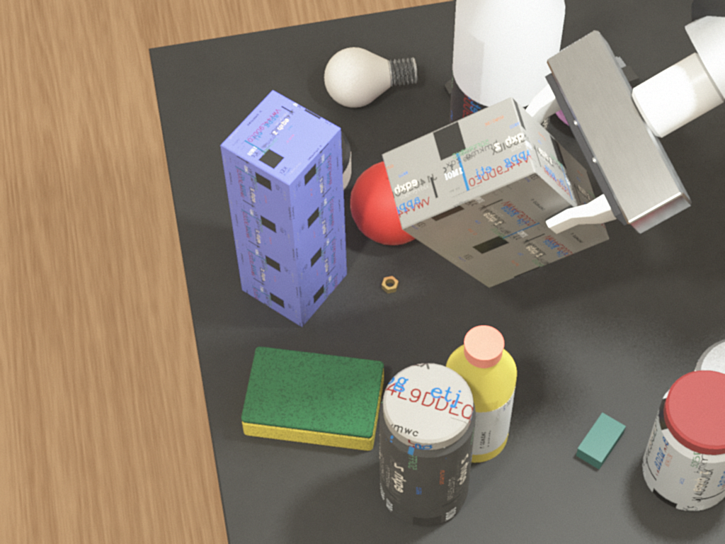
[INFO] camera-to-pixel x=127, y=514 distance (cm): 208
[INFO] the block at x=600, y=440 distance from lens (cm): 129
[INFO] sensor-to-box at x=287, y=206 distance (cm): 121
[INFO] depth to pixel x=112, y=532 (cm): 206
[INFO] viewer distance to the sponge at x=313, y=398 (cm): 129
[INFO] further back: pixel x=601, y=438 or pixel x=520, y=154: pixel x=601, y=438
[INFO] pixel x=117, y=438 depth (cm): 214
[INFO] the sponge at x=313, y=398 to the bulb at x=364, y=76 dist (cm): 33
